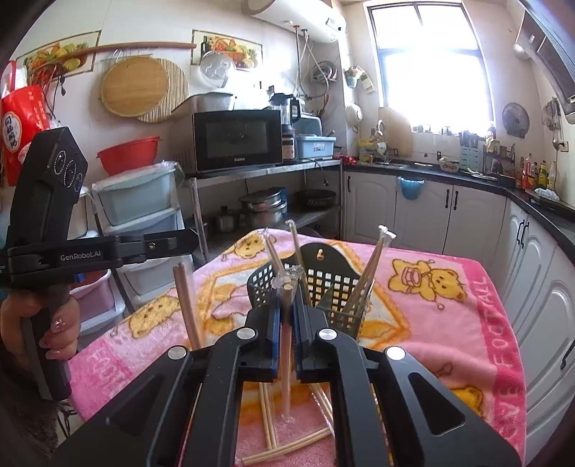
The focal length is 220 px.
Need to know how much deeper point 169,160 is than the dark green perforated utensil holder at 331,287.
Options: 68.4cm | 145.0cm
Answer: 68.4cm
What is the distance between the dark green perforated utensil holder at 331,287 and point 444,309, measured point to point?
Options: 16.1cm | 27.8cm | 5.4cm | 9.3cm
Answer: 27.8cm
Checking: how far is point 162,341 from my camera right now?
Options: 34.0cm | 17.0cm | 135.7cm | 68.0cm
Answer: 34.0cm
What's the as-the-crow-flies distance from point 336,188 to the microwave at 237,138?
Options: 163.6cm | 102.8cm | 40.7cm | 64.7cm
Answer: 102.8cm
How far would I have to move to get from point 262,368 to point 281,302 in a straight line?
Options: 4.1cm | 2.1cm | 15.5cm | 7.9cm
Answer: 4.1cm
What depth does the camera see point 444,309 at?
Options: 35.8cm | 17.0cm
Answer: 35.8cm
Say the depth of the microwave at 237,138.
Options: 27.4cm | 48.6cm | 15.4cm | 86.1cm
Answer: 86.1cm
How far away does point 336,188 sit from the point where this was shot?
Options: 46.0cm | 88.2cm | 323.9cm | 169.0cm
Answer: 169.0cm
